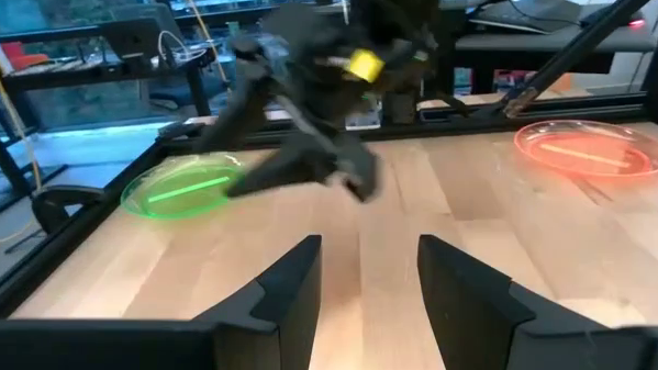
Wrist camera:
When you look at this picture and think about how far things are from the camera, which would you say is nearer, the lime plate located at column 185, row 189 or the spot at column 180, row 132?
The lime plate located at column 185, row 189
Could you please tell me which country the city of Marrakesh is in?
Marrakesh is in Morocco.
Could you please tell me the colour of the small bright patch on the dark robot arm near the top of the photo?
The small bright patch on the robot arm is yellow.
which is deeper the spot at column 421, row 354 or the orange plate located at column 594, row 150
The orange plate located at column 594, row 150
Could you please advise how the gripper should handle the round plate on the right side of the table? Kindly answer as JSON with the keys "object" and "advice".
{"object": "round plate on the right", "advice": "Approach slowly, grip the rim gently and keep the plate level while lifting."}
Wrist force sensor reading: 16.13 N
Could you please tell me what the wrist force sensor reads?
16.13 N
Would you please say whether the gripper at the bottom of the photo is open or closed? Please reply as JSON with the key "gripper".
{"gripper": "open"}
